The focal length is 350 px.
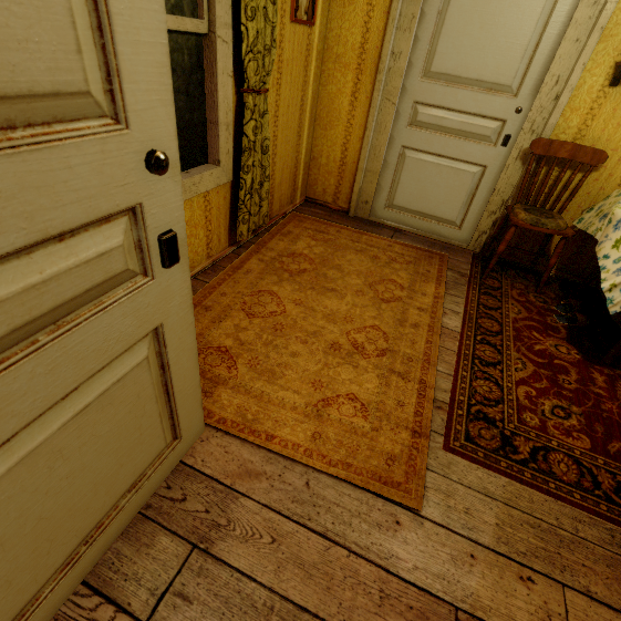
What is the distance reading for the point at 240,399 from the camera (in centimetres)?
179

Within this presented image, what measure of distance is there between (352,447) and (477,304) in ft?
5.85

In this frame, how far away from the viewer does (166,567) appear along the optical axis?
1199 millimetres

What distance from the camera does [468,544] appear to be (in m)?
1.39

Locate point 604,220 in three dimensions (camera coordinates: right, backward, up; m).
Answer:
(2.04, -2.47, 0.62)

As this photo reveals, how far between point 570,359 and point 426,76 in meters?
2.61

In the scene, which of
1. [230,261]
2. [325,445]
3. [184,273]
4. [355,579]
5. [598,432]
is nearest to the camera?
[184,273]

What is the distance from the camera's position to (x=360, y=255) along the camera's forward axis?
3.24 meters

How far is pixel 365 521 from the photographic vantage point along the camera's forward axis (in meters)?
1.40

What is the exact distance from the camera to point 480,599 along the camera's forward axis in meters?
1.24

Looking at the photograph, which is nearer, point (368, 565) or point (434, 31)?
point (368, 565)

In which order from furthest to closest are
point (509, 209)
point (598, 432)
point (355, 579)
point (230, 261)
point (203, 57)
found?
point (509, 209), point (230, 261), point (203, 57), point (598, 432), point (355, 579)

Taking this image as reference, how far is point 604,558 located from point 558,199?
2.69 metres

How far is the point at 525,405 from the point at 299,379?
4.32ft

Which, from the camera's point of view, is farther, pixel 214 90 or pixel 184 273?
pixel 214 90

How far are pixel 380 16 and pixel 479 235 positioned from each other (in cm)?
209

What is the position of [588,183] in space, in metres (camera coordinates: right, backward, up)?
(2.35, -3.03, 1.07)

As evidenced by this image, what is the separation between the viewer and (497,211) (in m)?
3.41

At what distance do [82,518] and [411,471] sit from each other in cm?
128

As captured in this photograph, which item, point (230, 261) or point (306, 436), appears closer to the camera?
point (306, 436)

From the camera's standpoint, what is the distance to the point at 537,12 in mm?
2703

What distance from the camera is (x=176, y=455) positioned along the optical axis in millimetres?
1434

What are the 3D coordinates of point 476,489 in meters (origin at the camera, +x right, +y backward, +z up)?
(0.76, -1.58, -0.82)
